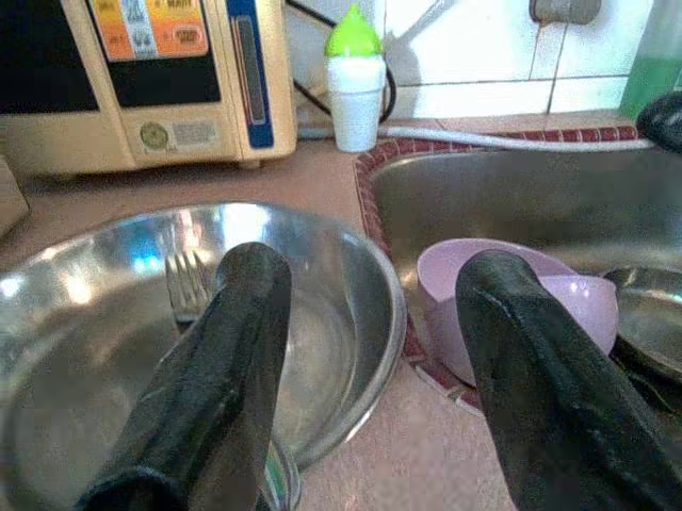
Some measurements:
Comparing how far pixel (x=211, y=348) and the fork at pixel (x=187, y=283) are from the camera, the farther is the fork at pixel (x=187, y=283).
